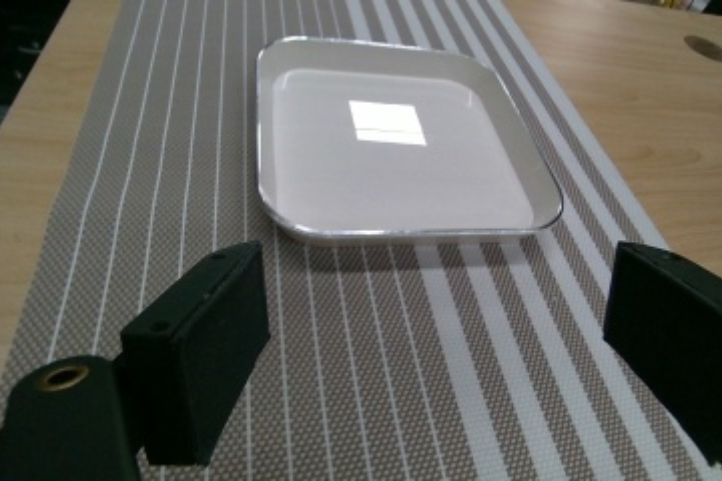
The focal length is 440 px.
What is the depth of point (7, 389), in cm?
13.9
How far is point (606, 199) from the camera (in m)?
0.26
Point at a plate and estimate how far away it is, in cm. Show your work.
Pixel: (396, 141)
Opposite edges: (257, 141), (532, 141)
Apparent size = 532 - 257 = 275 px
True size: about 15.2 cm
Depth = focal length * true size / apparent size = 440 * 15.2 / 275 = 24.3 cm
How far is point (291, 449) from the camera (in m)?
0.14
